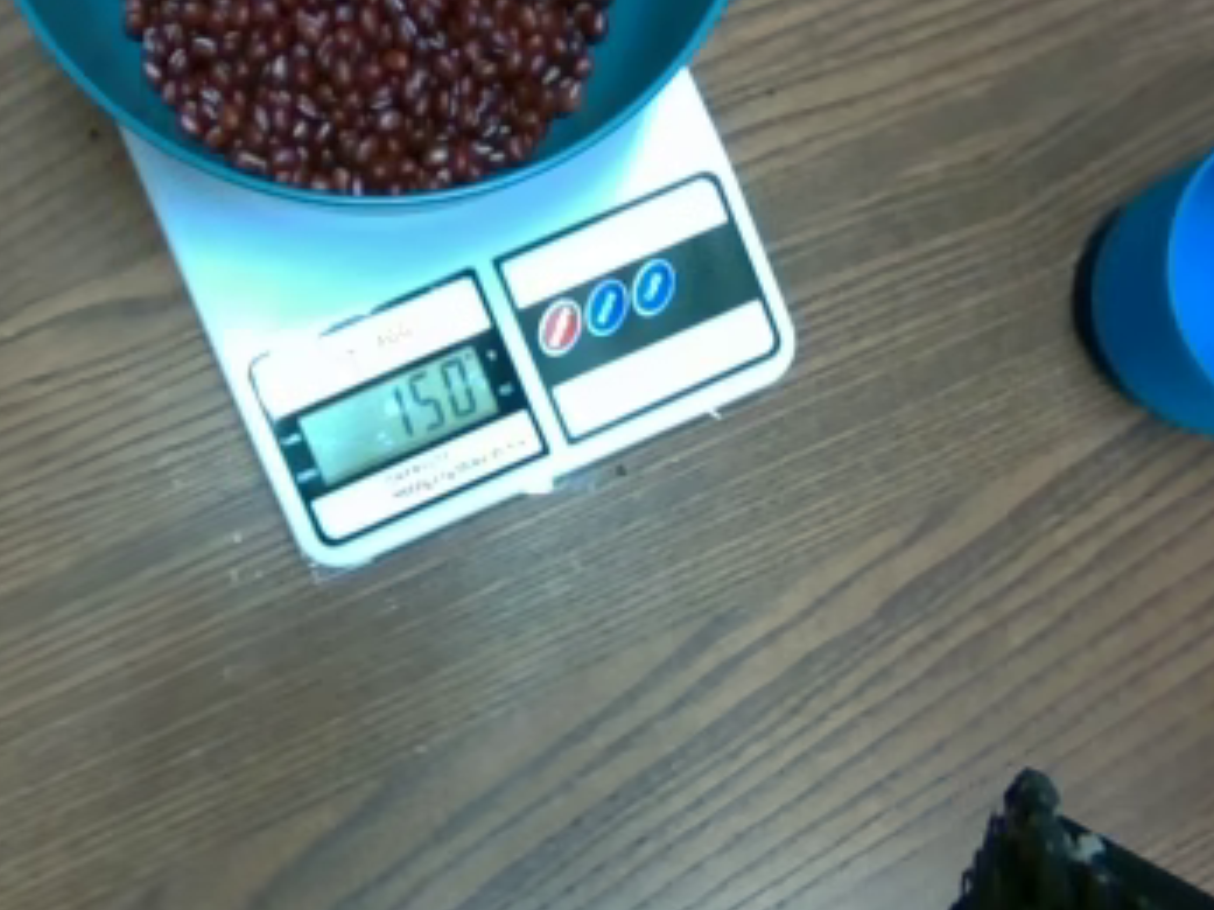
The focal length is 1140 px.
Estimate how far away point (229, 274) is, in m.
0.310
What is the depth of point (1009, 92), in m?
0.349
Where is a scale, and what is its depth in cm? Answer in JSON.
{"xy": [474, 337], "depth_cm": 31.5}
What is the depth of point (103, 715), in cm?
32.3
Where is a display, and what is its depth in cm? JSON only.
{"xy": [428, 400], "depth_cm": 31.6}
